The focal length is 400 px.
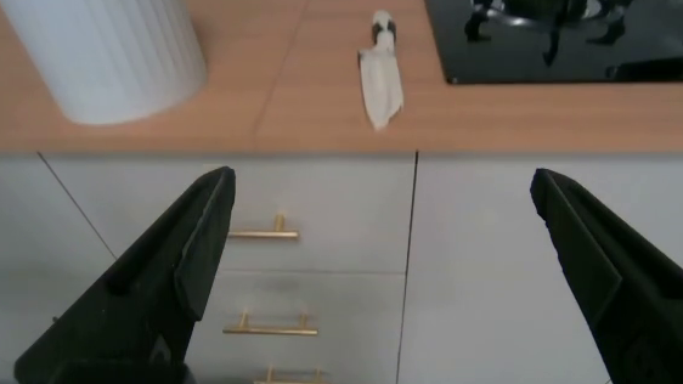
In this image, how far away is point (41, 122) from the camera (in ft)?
1.37

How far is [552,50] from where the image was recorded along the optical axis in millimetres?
463

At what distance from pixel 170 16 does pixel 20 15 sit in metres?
0.12

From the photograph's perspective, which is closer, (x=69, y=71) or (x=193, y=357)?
(x=69, y=71)

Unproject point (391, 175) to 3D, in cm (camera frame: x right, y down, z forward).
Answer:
(5.3, -1.7, 41.1)

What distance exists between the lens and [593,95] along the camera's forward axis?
1.302 feet

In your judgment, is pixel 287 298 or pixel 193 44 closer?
pixel 193 44

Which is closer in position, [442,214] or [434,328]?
[442,214]

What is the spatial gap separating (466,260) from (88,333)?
1.665 feet

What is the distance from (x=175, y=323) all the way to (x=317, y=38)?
0.50 meters

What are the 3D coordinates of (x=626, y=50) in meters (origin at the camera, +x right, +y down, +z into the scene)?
(0.342, -0.170, 0.455)

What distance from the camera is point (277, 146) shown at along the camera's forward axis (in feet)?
1.24

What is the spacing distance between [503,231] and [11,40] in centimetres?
74.9

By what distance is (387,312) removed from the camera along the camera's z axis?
2.163ft

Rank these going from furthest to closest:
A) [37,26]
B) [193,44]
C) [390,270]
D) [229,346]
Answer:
[229,346] > [390,270] > [193,44] > [37,26]

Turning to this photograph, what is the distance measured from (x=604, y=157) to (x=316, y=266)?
373 mm

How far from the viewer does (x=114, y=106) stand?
390 millimetres

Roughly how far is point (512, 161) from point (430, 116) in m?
0.09

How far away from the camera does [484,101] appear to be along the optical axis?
40.0cm

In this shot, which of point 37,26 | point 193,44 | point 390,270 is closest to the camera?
point 37,26

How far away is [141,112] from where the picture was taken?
40.5 cm

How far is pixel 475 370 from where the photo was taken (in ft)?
2.76

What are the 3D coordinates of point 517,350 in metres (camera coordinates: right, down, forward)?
(0.342, 0.309, 0.756)
